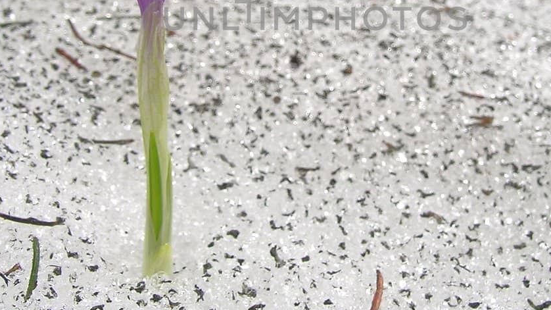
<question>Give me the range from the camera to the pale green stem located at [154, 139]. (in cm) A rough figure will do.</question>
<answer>21 cm</answer>
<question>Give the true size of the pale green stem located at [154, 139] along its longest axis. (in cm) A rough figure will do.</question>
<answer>6 cm</answer>
